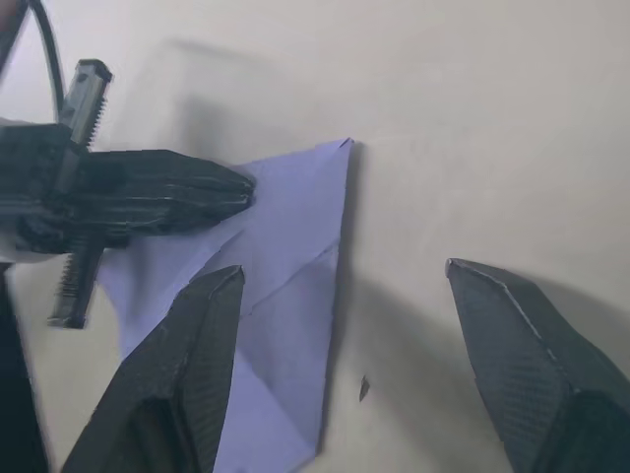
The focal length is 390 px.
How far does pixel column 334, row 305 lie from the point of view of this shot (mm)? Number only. 135
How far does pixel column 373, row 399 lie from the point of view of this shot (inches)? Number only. 4.7
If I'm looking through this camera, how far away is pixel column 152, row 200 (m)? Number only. 0.152
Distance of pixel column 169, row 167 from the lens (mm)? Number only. 154
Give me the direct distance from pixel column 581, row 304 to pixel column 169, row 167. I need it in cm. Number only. 14.5
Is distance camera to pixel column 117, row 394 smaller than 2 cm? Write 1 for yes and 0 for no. 0
